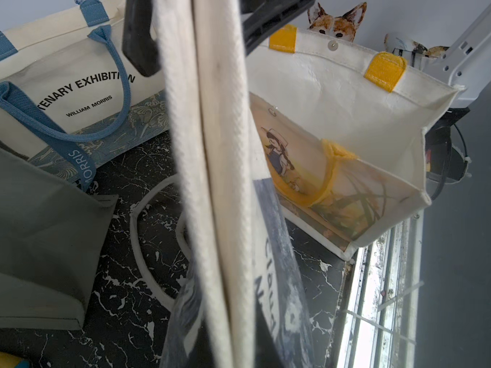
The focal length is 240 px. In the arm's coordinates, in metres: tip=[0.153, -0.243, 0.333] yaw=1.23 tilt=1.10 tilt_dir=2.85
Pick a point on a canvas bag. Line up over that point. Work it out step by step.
Canvas bag: at (63, 67)
Going straight down, the gripper lands at: (236, 289)
Gap right in the picture ≈ -0.274 m
Gap up in the picture ≈ 0.303 m
Picture right, in the arm's axes = (cos(yaw), sin(yaw)) = (cos(1.23), sin(1.23)) = (0.334, 0.942)
Picture up, in the arm's axes = (-sin(yaw), cos(yaw)) = (-0.942, 0.334)
Move = gap right × picture right + gap up × picture up = -0.274 × (0.334, 0.942) + 0.303 × (-0.942, 0.334) = (-0.377, -0.157) m
Goal = tip + move = (0.153, -0.243) + (-0.377, -0.157) = (-0.224, -0.400) m
Distance to move = √((-0.377)² + (-0.157)²) = 0.408 m
Already lined up (within 0.02 m)? 0.408 ≥ 0.02, so no
